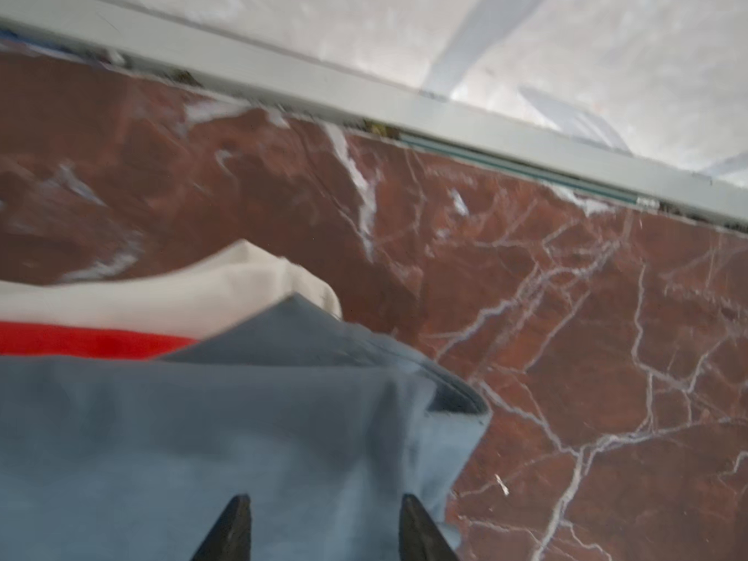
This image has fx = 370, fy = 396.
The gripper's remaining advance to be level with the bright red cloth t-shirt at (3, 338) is 4.7 centimetres.
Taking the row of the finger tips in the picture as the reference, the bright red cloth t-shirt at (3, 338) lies above it.
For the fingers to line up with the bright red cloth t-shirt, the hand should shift 10.7 centimetres to the left.
